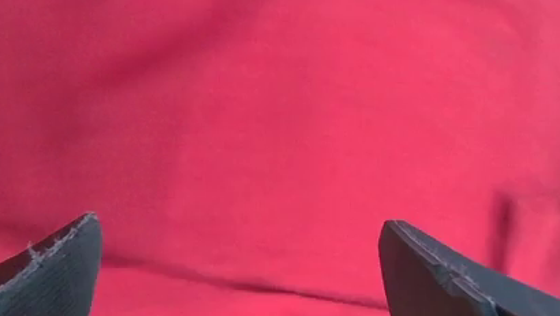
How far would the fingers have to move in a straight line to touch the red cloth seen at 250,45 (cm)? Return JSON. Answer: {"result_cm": 15.0}
